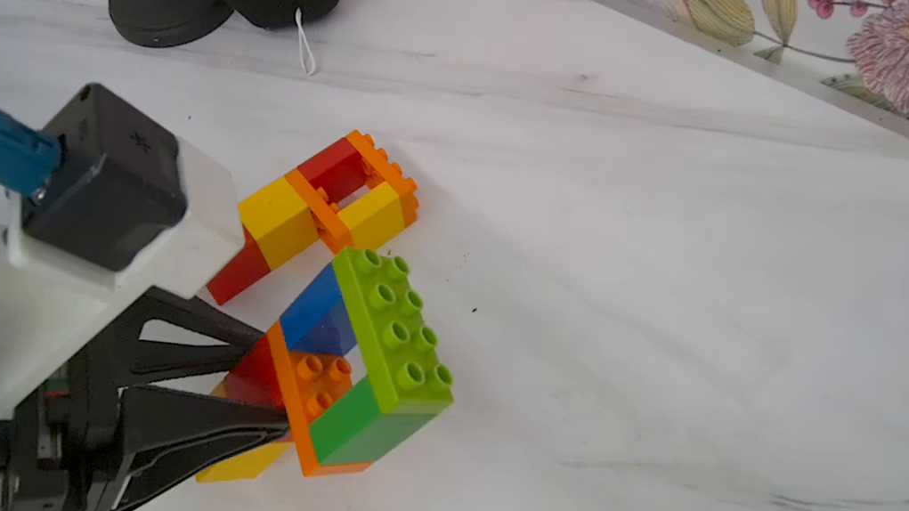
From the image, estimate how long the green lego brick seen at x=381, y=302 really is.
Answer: 0.062 m.
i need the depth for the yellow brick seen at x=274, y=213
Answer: 0.370 m.
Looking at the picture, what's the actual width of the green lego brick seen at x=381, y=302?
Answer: 0.026 m.
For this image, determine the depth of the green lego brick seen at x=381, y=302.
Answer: 0.216 m.
